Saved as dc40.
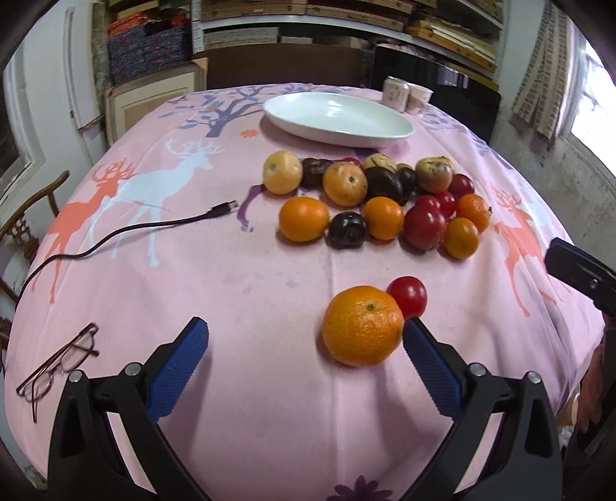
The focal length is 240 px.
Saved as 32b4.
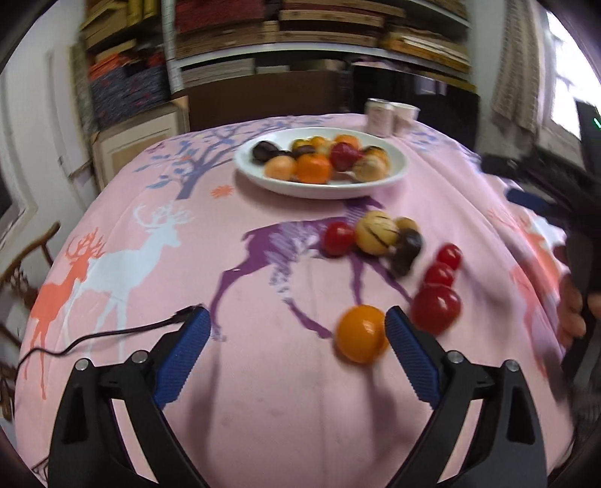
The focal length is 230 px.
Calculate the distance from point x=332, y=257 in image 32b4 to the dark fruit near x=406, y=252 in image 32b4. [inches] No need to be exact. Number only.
3
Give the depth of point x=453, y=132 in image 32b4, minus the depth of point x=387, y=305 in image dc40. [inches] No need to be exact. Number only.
39
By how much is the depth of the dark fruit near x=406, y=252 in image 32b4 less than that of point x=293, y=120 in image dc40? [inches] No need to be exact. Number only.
8
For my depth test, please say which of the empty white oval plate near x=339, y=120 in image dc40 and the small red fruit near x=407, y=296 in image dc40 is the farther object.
empty white oval plate
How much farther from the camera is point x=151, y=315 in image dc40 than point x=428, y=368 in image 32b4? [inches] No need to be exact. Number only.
3
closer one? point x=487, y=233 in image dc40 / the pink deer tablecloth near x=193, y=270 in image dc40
pink deer tablecloth near x=193, y=270 in image dc40
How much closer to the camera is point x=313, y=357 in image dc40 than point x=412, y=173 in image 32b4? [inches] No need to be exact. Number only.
8
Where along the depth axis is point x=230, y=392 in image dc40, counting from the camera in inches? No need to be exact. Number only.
5
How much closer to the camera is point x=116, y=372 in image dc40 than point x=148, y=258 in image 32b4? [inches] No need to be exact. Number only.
4
